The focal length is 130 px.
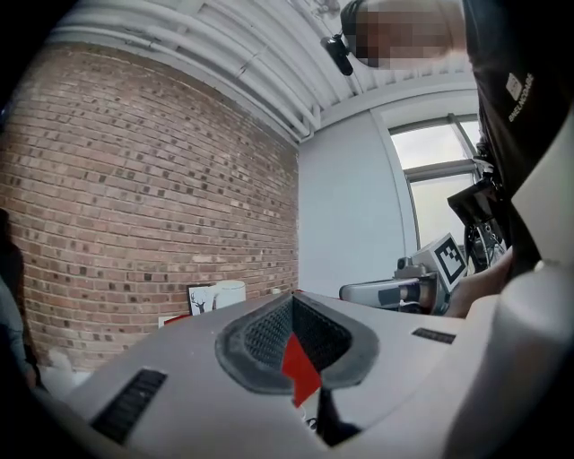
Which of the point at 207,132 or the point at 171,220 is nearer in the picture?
the point at 171,220

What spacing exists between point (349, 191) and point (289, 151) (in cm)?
92.1

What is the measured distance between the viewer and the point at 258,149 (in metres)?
1.204

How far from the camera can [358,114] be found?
126.7 cm

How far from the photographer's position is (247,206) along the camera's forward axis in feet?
3.493

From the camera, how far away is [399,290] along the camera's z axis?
12.9 cm

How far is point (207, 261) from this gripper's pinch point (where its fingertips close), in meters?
0.865

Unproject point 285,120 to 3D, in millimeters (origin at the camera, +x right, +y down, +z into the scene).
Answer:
(-37, -1354, 1462)

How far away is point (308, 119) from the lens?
122.6cm

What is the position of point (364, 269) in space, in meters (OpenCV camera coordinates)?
(0.662, 0.373, 1.060)

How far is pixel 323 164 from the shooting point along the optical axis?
1492mm

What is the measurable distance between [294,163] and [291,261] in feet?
3.984

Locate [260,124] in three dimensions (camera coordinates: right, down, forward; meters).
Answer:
(-0.303, -1.112, 1.243)

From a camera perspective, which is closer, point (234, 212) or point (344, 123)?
point (234, 212)

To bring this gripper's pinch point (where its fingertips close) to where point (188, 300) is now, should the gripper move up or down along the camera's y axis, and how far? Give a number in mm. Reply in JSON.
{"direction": "down", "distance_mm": 368}

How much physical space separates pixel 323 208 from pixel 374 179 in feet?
1.915

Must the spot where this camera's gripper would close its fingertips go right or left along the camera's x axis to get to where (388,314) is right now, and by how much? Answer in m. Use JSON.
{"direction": "right", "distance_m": 0.042}

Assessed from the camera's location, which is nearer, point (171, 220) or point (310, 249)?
point (171, 220)

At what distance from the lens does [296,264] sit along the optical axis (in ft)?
4.794

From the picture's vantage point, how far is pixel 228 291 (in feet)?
1.697

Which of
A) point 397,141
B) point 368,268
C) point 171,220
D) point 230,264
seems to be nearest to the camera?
point 171,220

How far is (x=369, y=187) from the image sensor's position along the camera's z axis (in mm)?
1132

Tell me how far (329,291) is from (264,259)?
712 millimetres

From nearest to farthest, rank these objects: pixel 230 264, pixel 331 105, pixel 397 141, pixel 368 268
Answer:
1. pixel 230 264
2. pixel 368 268
3. pixel 397 141
4. pixel 331 105

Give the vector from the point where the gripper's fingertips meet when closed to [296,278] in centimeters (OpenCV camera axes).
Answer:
(7.9, 52.1, 133.2)

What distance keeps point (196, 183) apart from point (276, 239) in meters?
0.817

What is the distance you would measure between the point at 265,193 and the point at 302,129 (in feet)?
2.944
